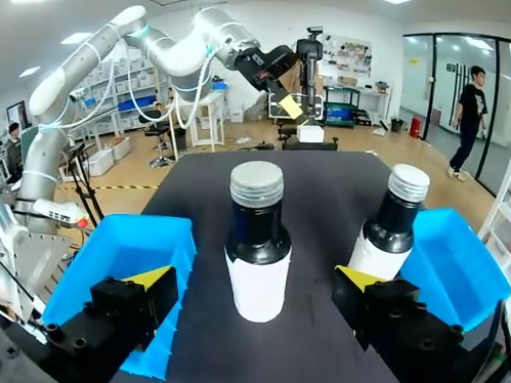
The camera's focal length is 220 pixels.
Going straight from the cap near (257, 180) to the bottle near (259, 247) covers 56 mm.
The span of the cap near (257, 180) from edge to edge is 37 mm.
The real width of the bottle near (259, 247) is roughly 54 mm.
The camera sees the bottle near (259, 247) at a depth of 170 mm.
